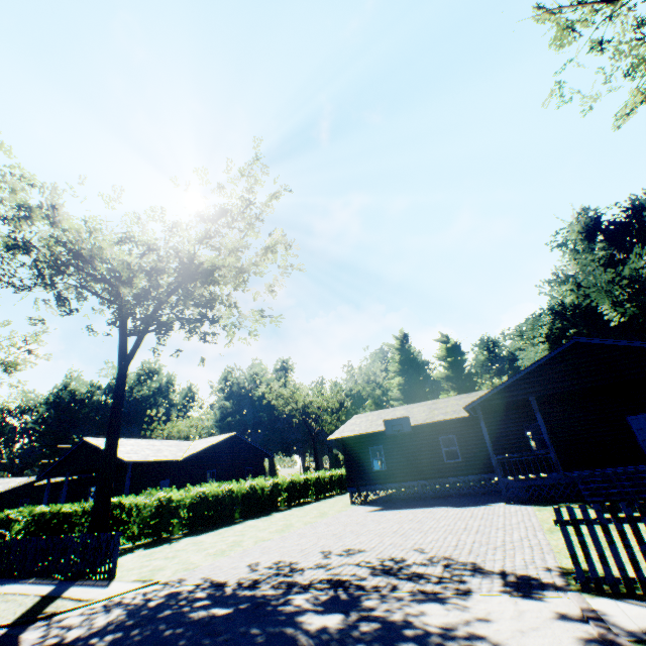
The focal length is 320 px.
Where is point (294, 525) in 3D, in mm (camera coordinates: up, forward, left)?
(-10377, 16562, 1475)

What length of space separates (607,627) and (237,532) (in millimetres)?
16268

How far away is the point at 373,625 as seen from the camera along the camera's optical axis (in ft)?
16.4

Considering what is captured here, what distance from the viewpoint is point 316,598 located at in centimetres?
652

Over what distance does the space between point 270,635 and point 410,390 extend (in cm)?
5253

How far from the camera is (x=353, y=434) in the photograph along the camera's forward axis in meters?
23.0

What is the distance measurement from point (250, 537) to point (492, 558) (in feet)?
35.6

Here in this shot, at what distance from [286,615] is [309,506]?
70.9ft

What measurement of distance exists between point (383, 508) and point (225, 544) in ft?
30.7

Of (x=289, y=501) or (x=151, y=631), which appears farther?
(x=289, y=501)

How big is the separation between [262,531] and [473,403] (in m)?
12.3

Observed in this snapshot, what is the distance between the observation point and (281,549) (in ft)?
37.4

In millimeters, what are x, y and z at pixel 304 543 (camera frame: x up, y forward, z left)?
(-8140, 11922, 689)

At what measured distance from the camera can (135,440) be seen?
27.8 m

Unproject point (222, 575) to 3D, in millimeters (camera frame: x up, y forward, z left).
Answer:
(-7070, 9031, 2808)

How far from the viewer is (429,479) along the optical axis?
68.7ft

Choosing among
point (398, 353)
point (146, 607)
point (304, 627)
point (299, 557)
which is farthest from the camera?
point (398, 353)

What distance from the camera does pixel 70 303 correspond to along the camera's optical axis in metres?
18.7

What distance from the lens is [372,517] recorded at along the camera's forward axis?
631 inches

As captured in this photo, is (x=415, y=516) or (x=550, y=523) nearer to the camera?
(x=550, y=523)

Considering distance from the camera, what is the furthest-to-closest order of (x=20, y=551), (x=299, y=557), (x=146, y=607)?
(x=20, y=551)
(x=299, y=557)
(x=146, y=607)

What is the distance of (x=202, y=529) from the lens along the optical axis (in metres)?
19.4

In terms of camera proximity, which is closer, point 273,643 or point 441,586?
point 273,643
